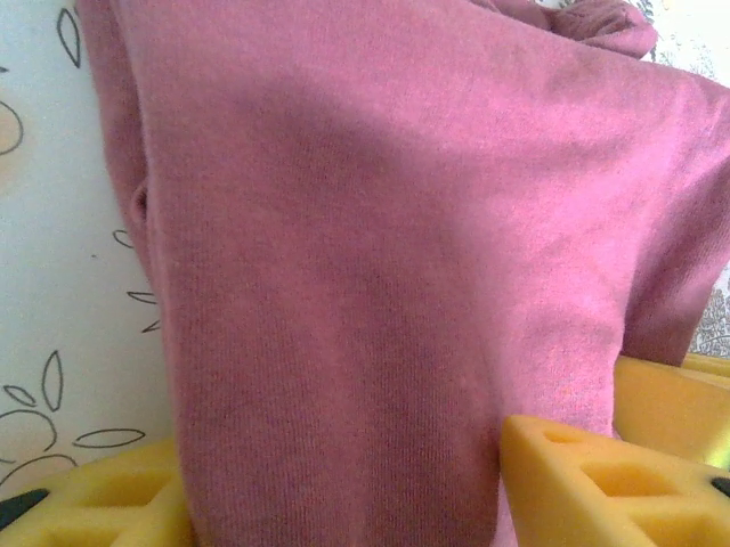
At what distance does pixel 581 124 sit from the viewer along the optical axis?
0.109 meters

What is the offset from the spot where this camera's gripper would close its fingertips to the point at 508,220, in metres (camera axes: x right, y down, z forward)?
(0.032, -0.047, 0.015)

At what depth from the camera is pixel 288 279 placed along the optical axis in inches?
2.98

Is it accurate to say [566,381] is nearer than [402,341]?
No

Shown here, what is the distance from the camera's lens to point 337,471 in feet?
0.245

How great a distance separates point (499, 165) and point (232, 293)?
69 millimetres

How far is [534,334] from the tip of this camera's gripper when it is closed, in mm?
50

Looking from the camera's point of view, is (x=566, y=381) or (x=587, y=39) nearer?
(x=566, y=381)

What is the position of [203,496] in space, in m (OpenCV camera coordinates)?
(-0.024, 0.032, 0.063)

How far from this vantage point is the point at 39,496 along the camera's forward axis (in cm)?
6.3

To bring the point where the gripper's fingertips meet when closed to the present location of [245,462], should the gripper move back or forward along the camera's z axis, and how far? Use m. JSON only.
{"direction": "back", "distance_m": 0.028}

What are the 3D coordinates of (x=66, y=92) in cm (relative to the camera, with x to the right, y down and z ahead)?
(-5.3, -3.2, 7.6)

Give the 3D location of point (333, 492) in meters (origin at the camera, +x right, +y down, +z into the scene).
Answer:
(-0.006, 0.036, 0.073)

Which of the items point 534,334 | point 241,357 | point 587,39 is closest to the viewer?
point 241,357

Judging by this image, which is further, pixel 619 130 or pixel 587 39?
pixel 587 39

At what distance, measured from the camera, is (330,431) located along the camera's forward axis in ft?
0.246

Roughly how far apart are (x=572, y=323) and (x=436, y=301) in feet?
0.166

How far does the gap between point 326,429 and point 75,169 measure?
63 mm

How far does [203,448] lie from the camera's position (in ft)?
0.208

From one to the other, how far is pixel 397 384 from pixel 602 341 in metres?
0.071

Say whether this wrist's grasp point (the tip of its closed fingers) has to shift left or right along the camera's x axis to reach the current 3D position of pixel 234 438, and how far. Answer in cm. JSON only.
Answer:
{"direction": "left", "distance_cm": 2.2}

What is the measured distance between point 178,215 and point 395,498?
61 millimetres

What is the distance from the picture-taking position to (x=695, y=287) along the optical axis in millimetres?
136

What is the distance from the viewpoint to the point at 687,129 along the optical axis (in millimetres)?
123

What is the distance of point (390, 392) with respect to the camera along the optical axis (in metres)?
0.084

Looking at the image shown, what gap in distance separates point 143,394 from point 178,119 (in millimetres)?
51

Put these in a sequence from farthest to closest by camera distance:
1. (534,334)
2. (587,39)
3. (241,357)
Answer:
1. (587,39)
2. (534,334)
3. (241,357)
